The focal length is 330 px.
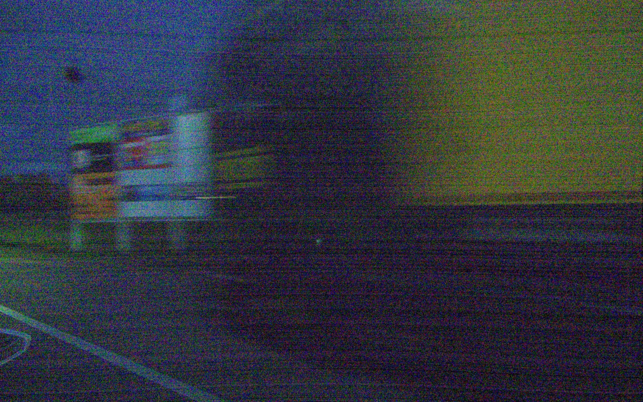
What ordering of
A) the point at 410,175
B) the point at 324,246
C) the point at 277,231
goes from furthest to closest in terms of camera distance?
the point at 410,175, the point at 277,231, the point at 324,246

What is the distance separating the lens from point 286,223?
10.9 ft

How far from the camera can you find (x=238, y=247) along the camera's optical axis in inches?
145

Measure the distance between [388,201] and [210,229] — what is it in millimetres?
2318

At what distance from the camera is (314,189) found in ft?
9.92

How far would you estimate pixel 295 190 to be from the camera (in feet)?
10.4

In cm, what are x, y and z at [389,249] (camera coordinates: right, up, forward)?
(54, -33, 264)

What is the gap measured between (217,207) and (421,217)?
7.78 ft

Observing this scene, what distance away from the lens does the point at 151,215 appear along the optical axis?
31.4 ft

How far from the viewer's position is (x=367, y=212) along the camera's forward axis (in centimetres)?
275

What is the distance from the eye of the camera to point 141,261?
8.12 meters

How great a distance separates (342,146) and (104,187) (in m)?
10.0

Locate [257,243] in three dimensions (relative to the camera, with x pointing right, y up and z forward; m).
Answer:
(-0.68, -0.36, 3.46)

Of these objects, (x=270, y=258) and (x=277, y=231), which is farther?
(x=270, y=258)

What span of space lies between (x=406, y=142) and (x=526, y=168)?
208 cm

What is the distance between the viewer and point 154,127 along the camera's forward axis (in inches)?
375

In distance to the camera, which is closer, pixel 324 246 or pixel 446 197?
pixel 446 197

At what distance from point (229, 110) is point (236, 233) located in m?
1.33

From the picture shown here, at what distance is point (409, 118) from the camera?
4.25 metres

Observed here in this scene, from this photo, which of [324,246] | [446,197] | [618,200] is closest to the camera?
[618,200]

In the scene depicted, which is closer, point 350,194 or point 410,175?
point 350,194

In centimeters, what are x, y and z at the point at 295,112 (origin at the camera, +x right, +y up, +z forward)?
(-25, 86, 310)

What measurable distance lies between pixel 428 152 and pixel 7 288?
26.9 feet
